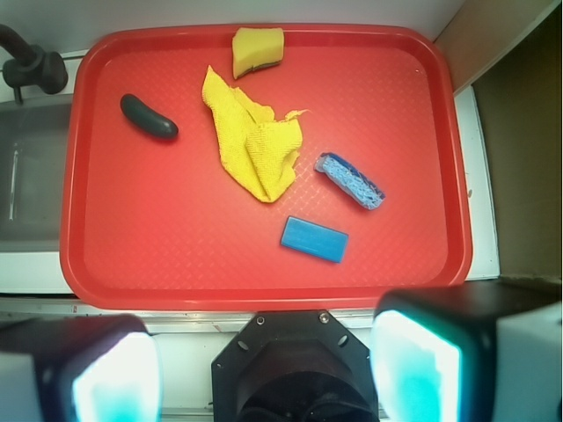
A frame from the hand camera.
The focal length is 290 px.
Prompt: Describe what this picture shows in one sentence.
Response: A red tray viewed from above holds a dark green pickle-shaped object, a crumpled yellow cloth, a yellow sponge, a blue sponge and a blue block, with a sink to the left and gripper parts along the bottom edge.

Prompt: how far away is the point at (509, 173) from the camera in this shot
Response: 27.3 cm

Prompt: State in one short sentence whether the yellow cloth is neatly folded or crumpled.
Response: The yellow cloth is crumpled.

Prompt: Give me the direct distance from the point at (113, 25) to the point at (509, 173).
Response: 43.2 cm

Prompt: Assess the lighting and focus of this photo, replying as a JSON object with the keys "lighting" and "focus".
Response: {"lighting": "bright overall, with glowing cyan-white areas at the lower left and lower right", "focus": "the tray and its items are fairly sharp, while the gripper parts in the lower corners are blurry"}

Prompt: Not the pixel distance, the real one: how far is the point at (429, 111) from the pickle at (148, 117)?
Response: 29.0 cm

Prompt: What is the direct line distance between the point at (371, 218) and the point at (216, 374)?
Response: 20.6 cm

